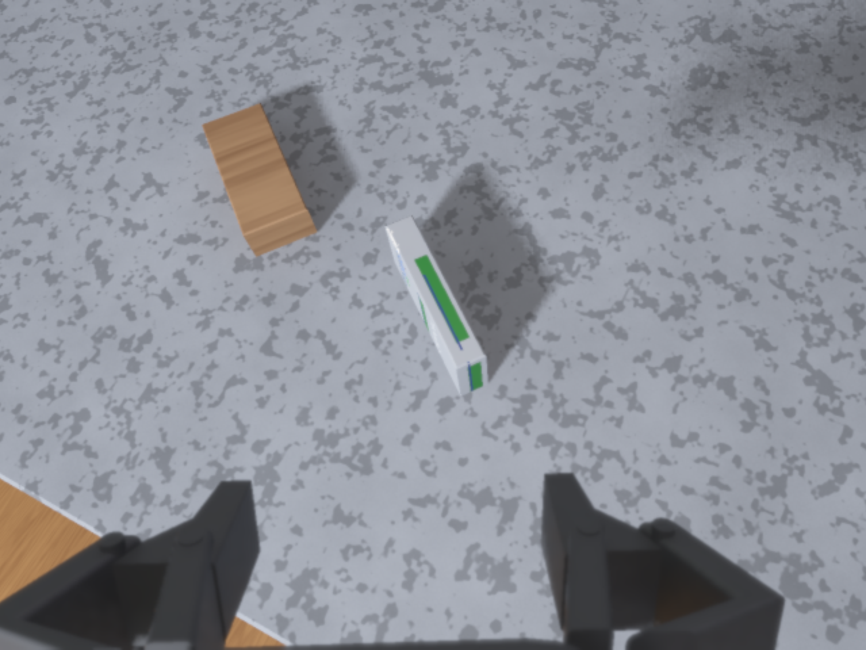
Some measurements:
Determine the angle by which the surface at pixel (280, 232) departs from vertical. 0°
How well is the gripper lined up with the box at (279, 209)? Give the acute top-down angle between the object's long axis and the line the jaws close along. 67°
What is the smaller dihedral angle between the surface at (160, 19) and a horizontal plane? 0°
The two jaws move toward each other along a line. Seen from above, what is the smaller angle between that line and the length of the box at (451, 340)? 67°
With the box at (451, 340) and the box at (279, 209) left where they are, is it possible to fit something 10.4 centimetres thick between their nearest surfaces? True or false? False
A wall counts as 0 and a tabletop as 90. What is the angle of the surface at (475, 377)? 0°
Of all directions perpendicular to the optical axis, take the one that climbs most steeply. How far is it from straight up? 63°
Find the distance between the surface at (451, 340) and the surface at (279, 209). 12.7 centimetres
